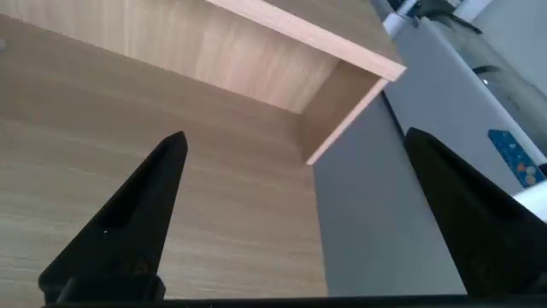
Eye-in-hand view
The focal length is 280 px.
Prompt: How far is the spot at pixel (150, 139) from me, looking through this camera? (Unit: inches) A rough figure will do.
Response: 17 in

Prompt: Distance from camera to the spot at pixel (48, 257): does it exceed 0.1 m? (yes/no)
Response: yes

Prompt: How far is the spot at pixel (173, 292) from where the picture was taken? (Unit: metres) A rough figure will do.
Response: 0.35 m

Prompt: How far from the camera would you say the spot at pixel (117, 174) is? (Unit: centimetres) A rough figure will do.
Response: 37 cm

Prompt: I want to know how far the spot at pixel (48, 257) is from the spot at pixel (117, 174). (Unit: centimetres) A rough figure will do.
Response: 12 cm

